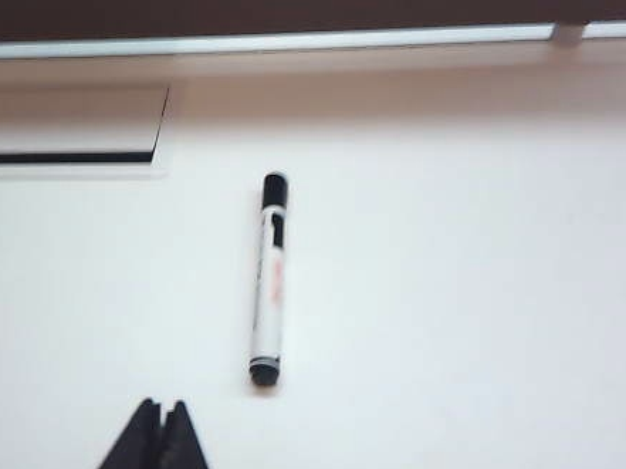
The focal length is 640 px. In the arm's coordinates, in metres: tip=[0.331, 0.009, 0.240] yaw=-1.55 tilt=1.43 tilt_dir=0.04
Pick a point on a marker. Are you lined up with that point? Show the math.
Marker: pixel (270, 277)
Going straight down, the gripper lands: below the picture
Gap right in the picture ≈ 0.016 m
Gap up in the picture ≈ 0.198 m
Picture right, in the arm's axes = (cos(yaw), sin(yaw)) = (cos(-1.55), sin(-1.55)) = (0.021, -1.000)
Picture up, in the arm's axes = (-sin(yaw), cos(yaw)) = (1.000, 0.021)
Move = gap right · picture right + gap up · picture up = 0.016 · (0.021, -1.000) + 0.198 · (1.000, 0.021) = (0.198, -0.012) m
Goal = tip + move = (0.331, 0.009) + (0.198, -0.012) = (0.529, -0.003) m
Distance to move = √(0.198² + (-0.012)²) = 0.198 m
Lined up (within 0.02 m)? 0.198 ≥ 0.02, so no
